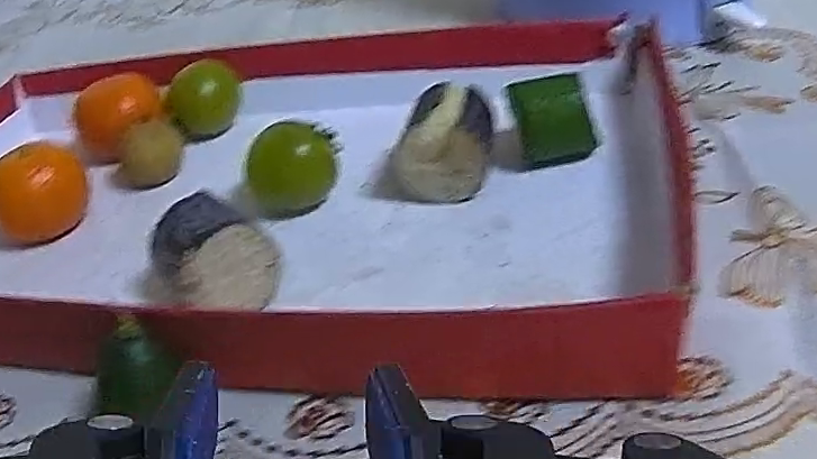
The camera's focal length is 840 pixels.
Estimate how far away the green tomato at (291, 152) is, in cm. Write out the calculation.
Real size ≈ 3.4 cm
Edge pixels: (291, 120), (291, 213)
Size in the image = 213 - 120 = 93 px
Distance = focal length · real size / size in the image = 840 · 3.4 / 93 = 30.7 cm
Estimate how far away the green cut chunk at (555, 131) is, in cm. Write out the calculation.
Real size ≈ 3.3 cm
Edge pixels: (542, 78), (563, 163)
Size in the image = √((563 - 542)² + (163 - 78)²) = 88 px
Distance = focal length · real size / size in the image = 840 · 3.3 / 88 = 31.5 cm
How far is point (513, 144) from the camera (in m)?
0.332
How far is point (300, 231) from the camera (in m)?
0.309
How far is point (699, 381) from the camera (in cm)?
20.4
